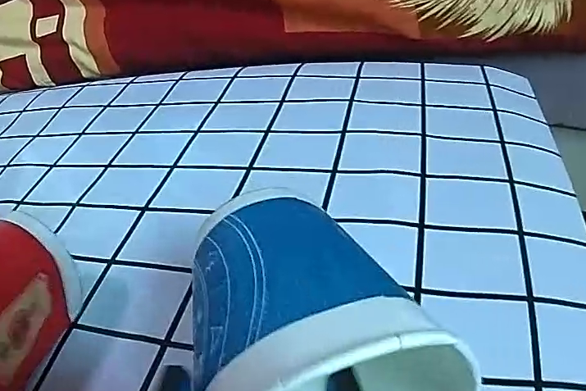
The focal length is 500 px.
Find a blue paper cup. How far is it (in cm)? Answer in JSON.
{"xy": [292, 306], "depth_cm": 10.8}
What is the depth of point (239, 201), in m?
0.163
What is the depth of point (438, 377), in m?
0.118
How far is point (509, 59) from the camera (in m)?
0.341
